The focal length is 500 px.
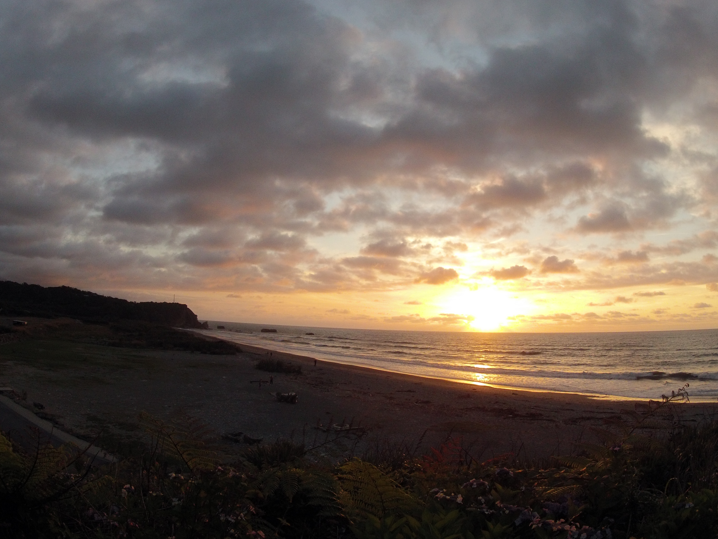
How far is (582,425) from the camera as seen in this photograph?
14.0 metres

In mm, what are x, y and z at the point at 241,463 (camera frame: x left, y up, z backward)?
(929, -1537, -3981)

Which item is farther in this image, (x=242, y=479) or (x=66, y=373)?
(x=66, y=373)

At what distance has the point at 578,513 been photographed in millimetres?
2496

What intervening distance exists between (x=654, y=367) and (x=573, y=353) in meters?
21.2

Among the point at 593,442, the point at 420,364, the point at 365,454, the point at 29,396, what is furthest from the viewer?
the point at 420,364

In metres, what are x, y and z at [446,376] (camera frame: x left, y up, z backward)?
(-5.94, -7.32, -33.86)

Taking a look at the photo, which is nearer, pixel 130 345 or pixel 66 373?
pixel 66 373

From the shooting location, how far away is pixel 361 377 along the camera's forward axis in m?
26.8

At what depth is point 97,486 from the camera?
285 centimetres

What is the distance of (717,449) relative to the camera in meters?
4.53

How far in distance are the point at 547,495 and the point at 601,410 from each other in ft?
57.9

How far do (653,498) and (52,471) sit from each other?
3.41 meters

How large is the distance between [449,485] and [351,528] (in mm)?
789

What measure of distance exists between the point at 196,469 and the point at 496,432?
11696 millimetres

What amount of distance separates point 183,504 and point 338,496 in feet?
2.97

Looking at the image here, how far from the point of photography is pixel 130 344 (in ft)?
115

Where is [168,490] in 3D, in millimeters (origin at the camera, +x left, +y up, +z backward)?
(1054, -1228, -2797)

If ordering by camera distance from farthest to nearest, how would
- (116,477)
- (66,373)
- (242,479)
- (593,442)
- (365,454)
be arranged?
1. (66,373)
2. (593,442)
3. (365,454)
4. (116,477)
5. (242,479)

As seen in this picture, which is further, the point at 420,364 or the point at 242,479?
the point at 420,364

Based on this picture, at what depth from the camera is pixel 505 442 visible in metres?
11.7

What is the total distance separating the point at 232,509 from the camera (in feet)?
8.08

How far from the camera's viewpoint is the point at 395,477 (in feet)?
12.2
